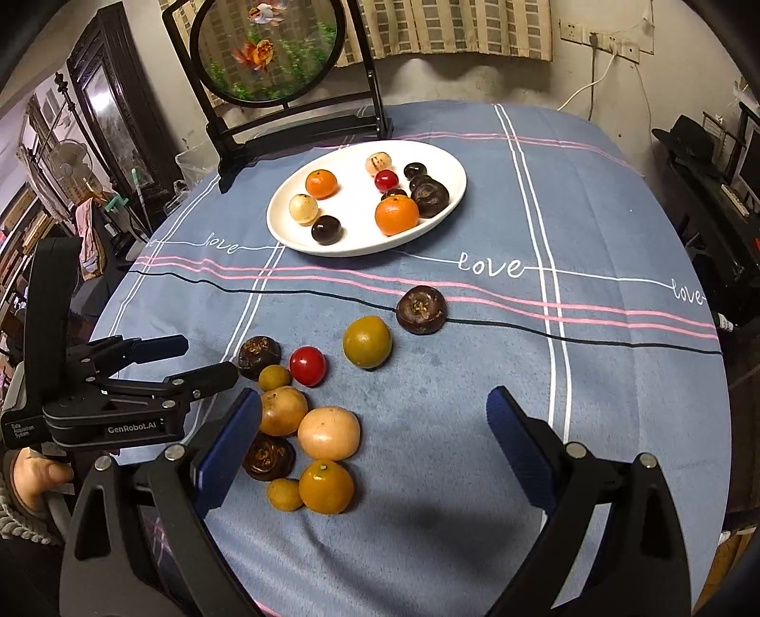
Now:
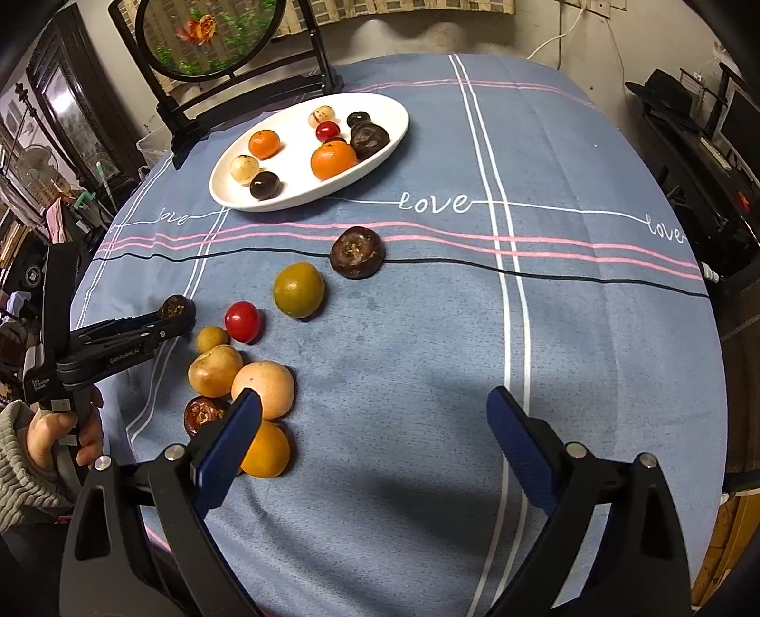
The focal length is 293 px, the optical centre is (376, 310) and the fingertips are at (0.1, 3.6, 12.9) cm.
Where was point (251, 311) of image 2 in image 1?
[318, 356]
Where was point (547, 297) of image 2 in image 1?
[587, 361]
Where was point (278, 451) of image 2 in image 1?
[346, 491]
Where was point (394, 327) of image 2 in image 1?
[455, 383]
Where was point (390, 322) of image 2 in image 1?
[451, 378]
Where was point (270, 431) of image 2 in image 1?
[334, 470]
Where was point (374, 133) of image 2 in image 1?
[436, 190]
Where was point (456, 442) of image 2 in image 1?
[507, 485]
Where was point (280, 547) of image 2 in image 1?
[338, 577]
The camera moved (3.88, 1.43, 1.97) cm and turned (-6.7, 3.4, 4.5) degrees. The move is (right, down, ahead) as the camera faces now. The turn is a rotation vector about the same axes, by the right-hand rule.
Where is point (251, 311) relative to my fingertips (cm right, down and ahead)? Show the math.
Same point in image 1: (318, 356)
Lens distortion: too large to triangulate
Depth by eye ≈ 21.5 cm
Right of the camera ≈ -9.8 cm
Down from the camera ≈ 0.1 cm
Offset = (right, down, depth) − fingertips = (-9.8, 0.1, 21.5) − (0.1, 3.6, 12.9) = (-9.9, -3.5, 8.6) cm
Would the fingertips close on that exact spot? no
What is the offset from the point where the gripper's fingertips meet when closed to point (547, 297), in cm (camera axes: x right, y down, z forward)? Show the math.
Same point in image 1: (587, 361)
Lens distortion: too large to triangulate
Depth by eye ≈ 18.1 cm
Right of the camera ≈ 12.1 cm
Down from the camera ≈ -0.9 cm
Offset = (right, down, depth) − fingertips = (12.1, -0.9, 18.1) − (0.1, 3.6, 12.9) = (12.0, -4.5, 5.2) cm
Would the fingertips close on that exact spot? no
